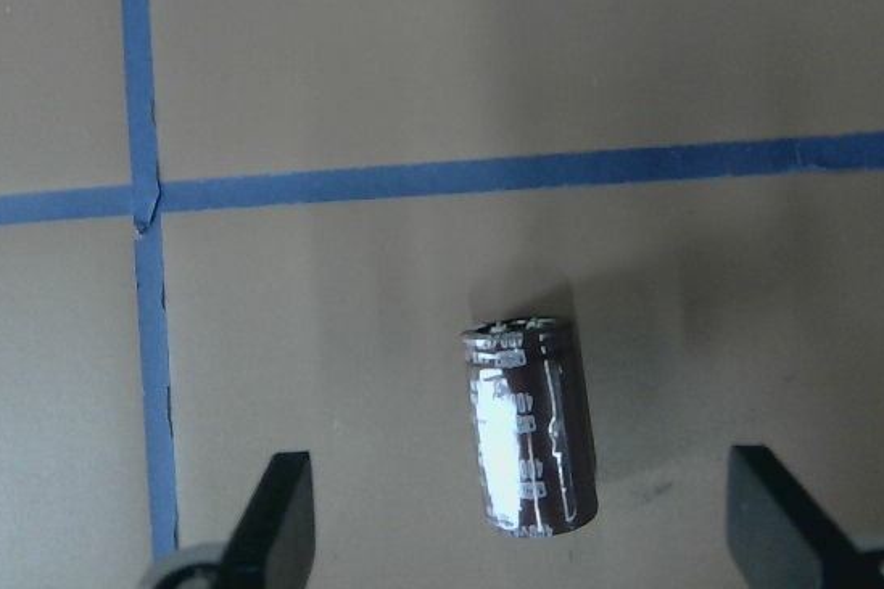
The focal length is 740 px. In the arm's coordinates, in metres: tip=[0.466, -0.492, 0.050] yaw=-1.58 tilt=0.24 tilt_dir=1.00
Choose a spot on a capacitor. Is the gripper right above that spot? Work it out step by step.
Capacitor: pixel (528, 399)
Spot straight below the gripper: (526, 441)
Gap right in the image ≈ 0.001 m
Gap up in the image ≈ 0.010 m
Image right, in the arm's axes = (cos(yaw), sin(yaw)) = (cos(-1.58), sin(-1.58)) = (-0.009, -1.000)
Image up, in the arm's axes = (-sin(yaw), cos(yaw)) = (1.000, -0.009)
Move = gap right · image right + gap up · image up = 0.001 · (-0.009, -1.000) + 0.010 · (1.000, -0.009) = (0.010, -0.001) m
Target = tip + move = (0.466, -0.492) + (0.010, -0.001) = (0.476, -0.493) m
Length of the move = √(0.010² + (-0.001)²) = 0.010 m
Lined up (within 0.02 m)? 0.010 < 0.02, so yes
